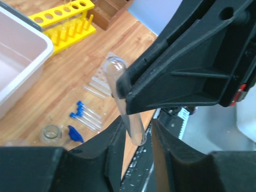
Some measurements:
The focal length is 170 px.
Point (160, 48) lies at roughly 109 millimetres from the camera.
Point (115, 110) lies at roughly 548 millimetres from the camera.
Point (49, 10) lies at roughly 487 millimetres from the camera.
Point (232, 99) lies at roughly 126 millimetres from the camera.
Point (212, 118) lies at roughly 720 millimetres from the camera.
